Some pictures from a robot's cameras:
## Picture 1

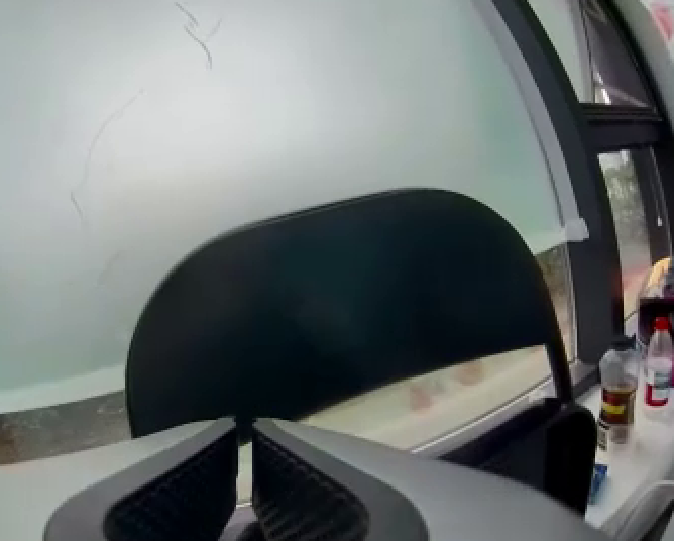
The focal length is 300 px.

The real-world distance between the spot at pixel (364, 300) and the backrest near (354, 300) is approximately 1 cm.
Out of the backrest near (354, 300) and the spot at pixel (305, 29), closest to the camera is the backrest near (354, 300).
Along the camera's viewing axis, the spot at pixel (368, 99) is 60 cm out.
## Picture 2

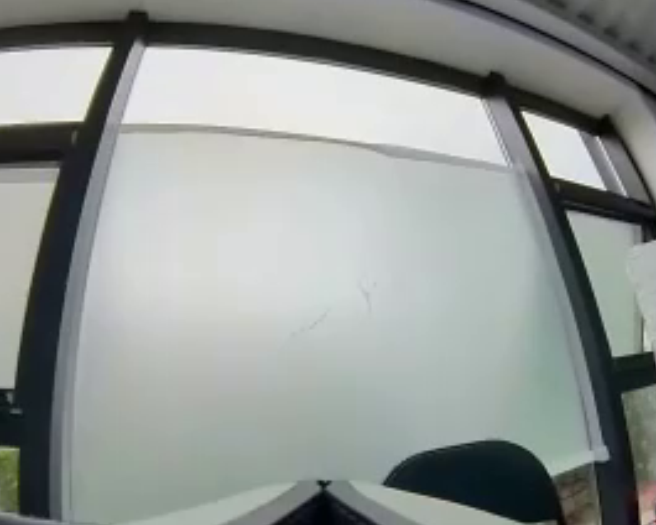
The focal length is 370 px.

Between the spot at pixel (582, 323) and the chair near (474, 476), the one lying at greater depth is the spot at pixel (582, 323).
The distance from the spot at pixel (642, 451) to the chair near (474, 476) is 109 cm.
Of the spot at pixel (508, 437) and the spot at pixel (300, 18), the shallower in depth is the spot at pixel (508, 437).
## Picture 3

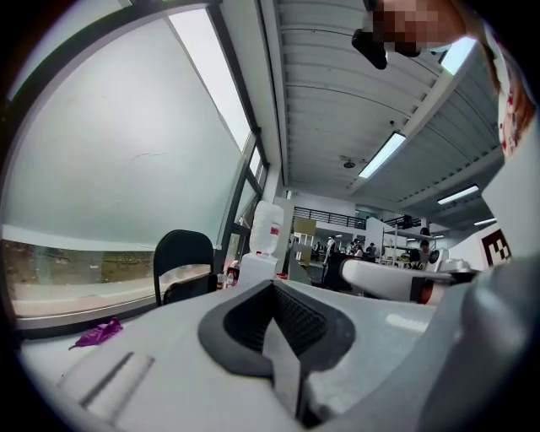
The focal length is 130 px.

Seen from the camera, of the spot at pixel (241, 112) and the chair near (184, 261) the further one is the spot at pixel (241, 112).
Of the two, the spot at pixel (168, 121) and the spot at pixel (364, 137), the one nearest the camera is the spot at pixel (168, 121).
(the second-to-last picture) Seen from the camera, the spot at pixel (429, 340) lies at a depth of 106 cm.
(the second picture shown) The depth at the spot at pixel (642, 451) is 109 cm.
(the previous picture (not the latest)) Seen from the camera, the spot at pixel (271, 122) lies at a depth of 132 cm.
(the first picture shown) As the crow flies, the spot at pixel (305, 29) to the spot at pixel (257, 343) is 66 cm.
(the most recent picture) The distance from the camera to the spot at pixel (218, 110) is 87 cm.
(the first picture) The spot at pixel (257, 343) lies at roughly 24 cm from the camera.
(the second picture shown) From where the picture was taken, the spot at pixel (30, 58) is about 121 cm away.
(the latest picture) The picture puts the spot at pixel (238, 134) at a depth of 137 cm.
